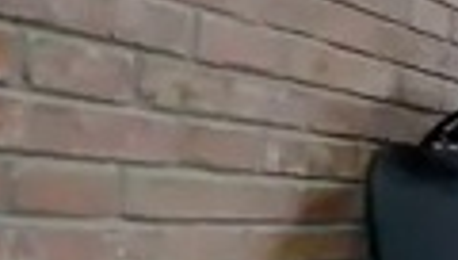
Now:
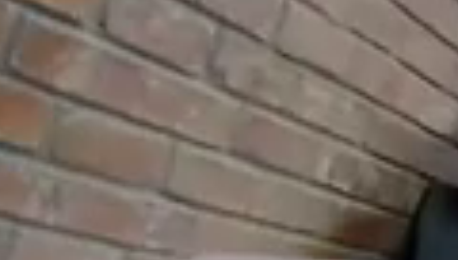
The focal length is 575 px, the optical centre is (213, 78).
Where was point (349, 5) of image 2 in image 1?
[260, 3]
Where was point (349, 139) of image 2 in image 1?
[292, 125]
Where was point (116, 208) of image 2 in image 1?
[83, 241]
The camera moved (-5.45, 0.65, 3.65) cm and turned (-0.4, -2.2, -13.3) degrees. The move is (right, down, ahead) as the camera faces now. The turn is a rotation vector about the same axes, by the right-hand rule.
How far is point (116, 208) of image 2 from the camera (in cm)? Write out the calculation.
Same point in image 1: (83, 241)
Lens distortion: too large to triangulate
Depth ≈ 54.0 cm
